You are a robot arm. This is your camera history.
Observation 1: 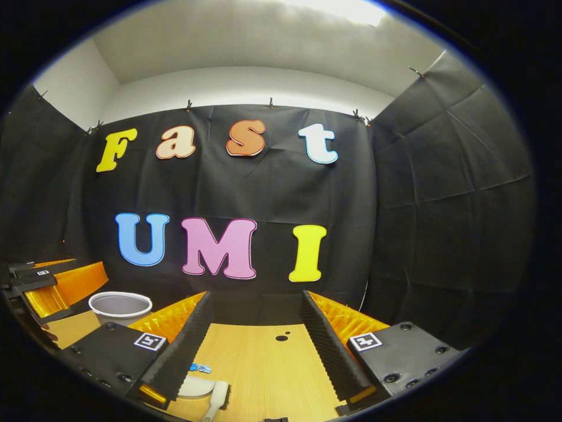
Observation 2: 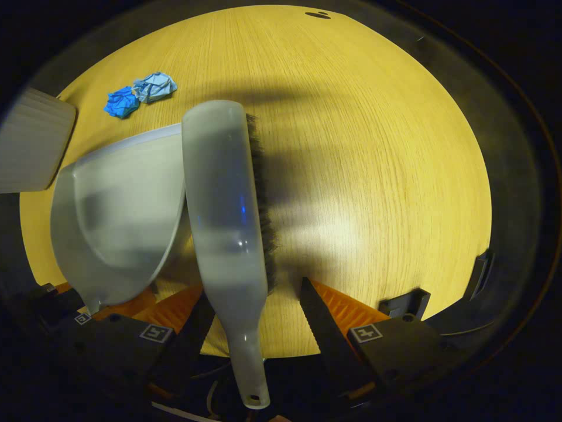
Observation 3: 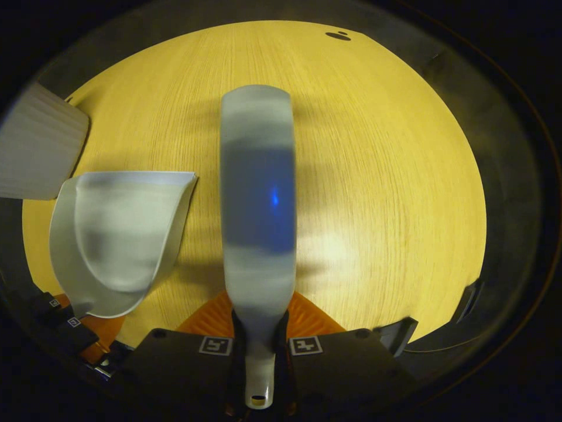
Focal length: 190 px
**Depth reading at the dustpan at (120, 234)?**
12.0 cm

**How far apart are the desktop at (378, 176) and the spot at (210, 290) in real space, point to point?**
18.2 cm

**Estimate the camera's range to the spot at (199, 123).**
14.3 cm

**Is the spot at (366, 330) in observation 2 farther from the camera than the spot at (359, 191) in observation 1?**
Nope

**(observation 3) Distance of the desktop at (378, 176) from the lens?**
14.6 cm

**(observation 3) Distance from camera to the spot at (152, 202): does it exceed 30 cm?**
Nope

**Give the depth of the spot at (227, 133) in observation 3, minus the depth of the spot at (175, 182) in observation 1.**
-76.3 cm

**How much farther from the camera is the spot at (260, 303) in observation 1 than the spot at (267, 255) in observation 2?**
65.1 cm

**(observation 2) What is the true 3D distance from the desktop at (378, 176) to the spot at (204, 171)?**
12.9 cm

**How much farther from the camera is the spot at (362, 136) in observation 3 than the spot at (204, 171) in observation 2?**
7.2 cm

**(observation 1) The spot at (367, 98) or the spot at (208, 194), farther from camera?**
The spot at (367, 98)

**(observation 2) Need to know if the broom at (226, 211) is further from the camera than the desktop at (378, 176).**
Nope

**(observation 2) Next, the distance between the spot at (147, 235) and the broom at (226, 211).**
10.0 cm

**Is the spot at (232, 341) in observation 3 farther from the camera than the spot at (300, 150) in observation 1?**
Nope

